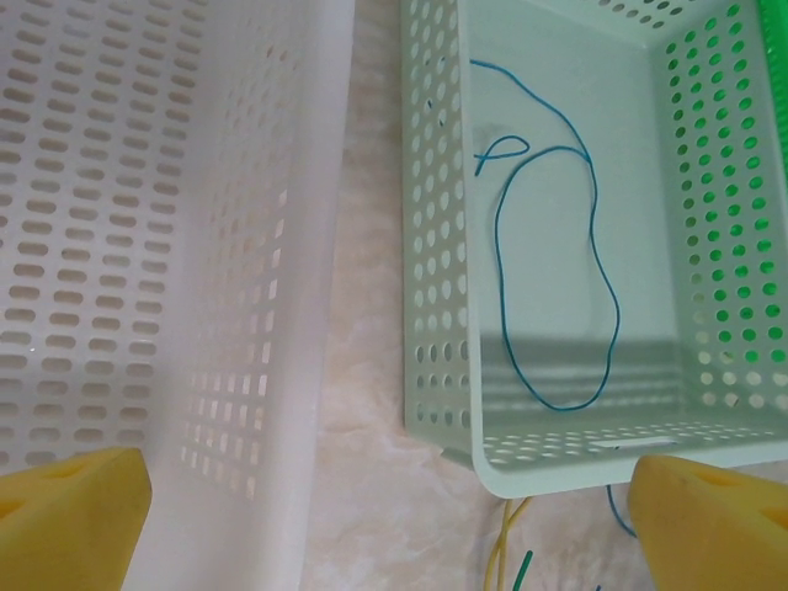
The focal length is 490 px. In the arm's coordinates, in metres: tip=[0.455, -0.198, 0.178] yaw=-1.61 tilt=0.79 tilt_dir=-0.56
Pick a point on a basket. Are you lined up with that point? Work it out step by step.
Basket: at (660, 83)
Spot straight below the gripper: (307, 450)
Offset right in the picture ≈ 0.310 m
Offset up in the picture ≈ 0.268 m
Picture right, in the arm's axes = (cos(yaw), sin(yaw)) = (cos(-1.61), sin(-1.61)) = (-0.039, -0.999)
Picture up, in the arm's axes = (-sin(yaw), cos(yaw)) = (0.999, -0.039)
Move = offset right × picture right + offset up × picture up = 0.310 × (-0.039, -0.999) + 0.268 × (0.999, -0.039) = (0.256, -0.320) m
Goal = tip + move = (0.455, -0.198) + (0.256, -0.320) = (0.711, -0.518) m
Distance to move = √(0.256² + (-0.320)²) = 0.410 m
Lined up (within 0.02 m)? 0.410 ≥ 0.02, so no
